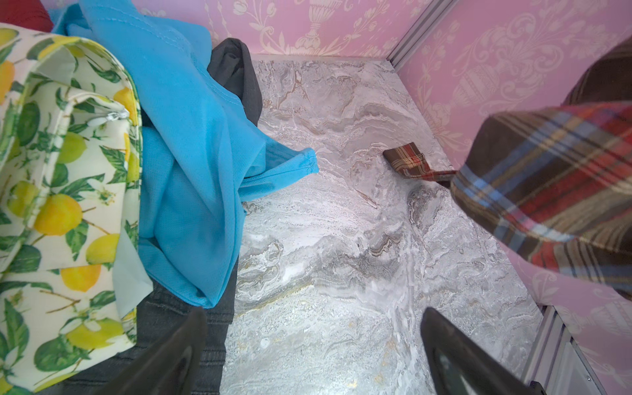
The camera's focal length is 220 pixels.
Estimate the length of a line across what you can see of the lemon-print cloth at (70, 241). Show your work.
Actual size: about 18.1 cm
Edge pixels: (70, 37), (70, 375)
Size in the image = 375 - 37 = 338 px
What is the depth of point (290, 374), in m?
0.257
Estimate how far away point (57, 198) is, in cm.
13.2
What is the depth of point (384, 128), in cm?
50.4
